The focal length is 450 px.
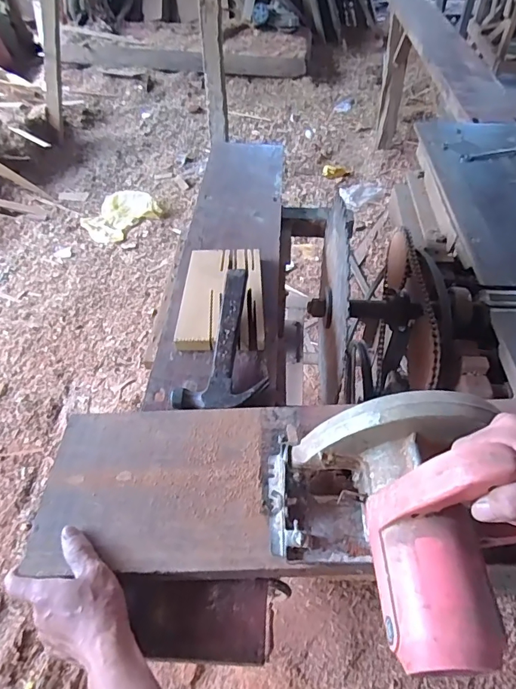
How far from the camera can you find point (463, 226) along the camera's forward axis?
939mm

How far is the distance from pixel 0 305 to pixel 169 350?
154.9 centimetres

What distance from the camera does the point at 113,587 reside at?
0.424 m

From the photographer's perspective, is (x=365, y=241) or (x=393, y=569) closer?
(x=393, y=569)

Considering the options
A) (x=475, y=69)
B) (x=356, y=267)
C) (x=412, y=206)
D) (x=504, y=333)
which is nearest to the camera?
(x=504, y=333)

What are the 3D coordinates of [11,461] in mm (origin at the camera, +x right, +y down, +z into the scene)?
(-782, 370, 1411)

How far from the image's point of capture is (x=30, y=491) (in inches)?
52.52

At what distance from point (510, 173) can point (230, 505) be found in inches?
41.36

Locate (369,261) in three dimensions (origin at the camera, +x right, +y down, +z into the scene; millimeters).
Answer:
(526, -389, 2094)

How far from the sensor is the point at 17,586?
1.433 feet

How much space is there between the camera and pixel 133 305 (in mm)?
1892

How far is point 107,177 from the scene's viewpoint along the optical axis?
8.592ft

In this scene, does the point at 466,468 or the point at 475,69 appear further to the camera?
the point at 475,69

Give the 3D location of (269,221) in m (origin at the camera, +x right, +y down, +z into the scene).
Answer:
(0.024, -0.249, 0.904)

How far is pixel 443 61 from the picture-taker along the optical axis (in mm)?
1566

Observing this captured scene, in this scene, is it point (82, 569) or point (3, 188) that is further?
point (3, 188)

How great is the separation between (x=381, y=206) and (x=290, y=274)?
2.539ft

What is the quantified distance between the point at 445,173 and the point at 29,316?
1.613 meters

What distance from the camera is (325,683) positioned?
3.460ft

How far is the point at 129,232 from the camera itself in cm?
223.3

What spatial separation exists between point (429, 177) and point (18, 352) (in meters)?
1.542

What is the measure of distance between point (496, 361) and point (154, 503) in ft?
1.944

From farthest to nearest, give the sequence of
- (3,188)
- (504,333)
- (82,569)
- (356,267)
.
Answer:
1. (3,188)
2. (356,267)
3. (504,333)
4. (82,569)
